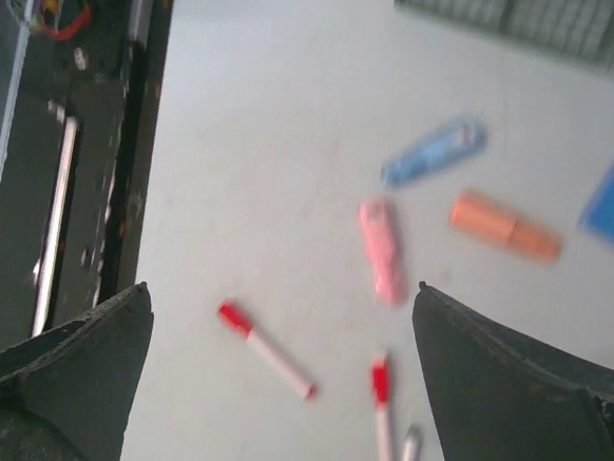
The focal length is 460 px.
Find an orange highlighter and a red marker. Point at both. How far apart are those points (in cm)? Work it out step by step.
Orange highlighter: pixel (482, 218), depth ≈ 35.7 cm
Red marker: pixel (231, 315), depth ≈ 38.2 cm
Gap in the image plane ≈ 21.6 cm
Depth gap = 38.2 − 35.7 = 2.5 cm
Straight-line distance = √(gap in the image plane² + depth gap²) = √(21.6² + 2.5²) = 21.7 cm
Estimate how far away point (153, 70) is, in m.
0.443
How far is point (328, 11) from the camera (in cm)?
41.7
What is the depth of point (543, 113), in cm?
37.4
